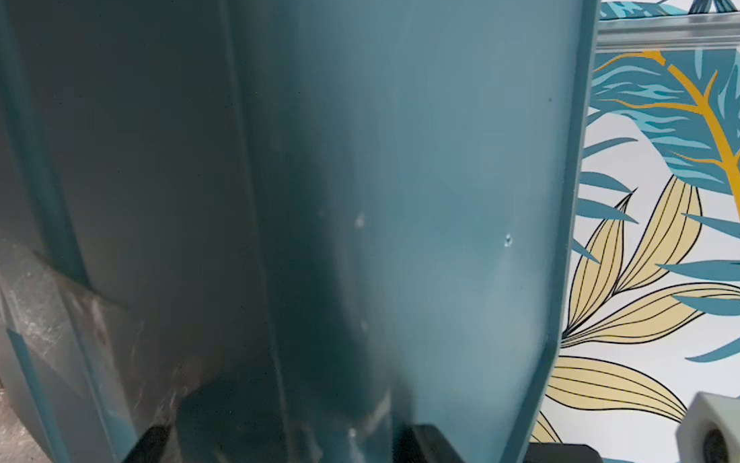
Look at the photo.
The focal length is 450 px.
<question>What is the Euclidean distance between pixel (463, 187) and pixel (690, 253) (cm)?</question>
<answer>About 72.5 centimetres.</answer>
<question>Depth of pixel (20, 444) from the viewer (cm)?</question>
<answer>About 23.1 centimetres.</answer>
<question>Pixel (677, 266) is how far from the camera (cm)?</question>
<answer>About 70.6 centimetres.</answer>
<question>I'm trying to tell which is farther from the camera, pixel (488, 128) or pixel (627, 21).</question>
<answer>Pixel (627, 21).</answer>
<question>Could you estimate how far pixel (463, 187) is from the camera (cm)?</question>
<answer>About 9.7 centimetres.</answer>
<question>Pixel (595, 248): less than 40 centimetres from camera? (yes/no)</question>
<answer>No.</answer>
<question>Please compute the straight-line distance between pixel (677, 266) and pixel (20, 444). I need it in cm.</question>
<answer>About 76.7 centimetres.</answer>
